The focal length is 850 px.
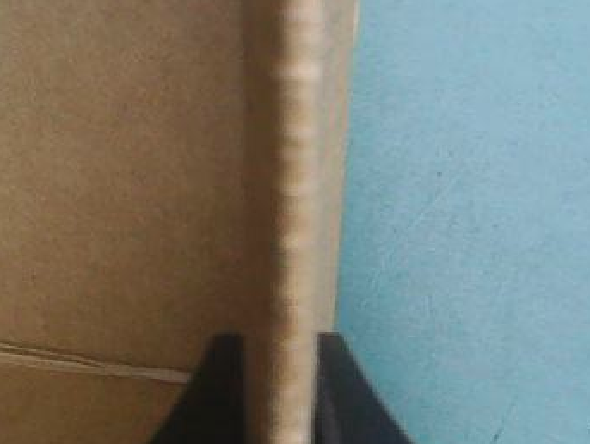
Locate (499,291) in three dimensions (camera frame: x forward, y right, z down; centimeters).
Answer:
(35.2, 8.3, 2.8)

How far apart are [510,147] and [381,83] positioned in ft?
0.197

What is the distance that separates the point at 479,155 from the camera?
1.175ft

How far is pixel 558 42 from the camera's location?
0.363m

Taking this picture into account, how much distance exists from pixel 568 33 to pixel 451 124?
0.210ft

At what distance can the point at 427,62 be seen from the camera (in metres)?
0.363

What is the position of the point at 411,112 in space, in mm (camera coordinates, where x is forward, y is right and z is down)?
(360, 50, -46)

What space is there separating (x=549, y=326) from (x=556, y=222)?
42mm

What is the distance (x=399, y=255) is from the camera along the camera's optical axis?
35.3cm

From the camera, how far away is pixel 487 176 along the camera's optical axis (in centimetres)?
35.7

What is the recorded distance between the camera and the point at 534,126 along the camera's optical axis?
14.14 inches

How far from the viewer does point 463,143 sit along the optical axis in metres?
0.359

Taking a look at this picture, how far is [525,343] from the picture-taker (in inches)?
13.74

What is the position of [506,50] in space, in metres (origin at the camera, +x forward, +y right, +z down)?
(0.363, 0.090, -0.073)

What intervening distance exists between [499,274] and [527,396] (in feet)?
0.160

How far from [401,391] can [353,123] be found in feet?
0.366

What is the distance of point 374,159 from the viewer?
1.172 feet

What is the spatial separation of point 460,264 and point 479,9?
110 millimetres
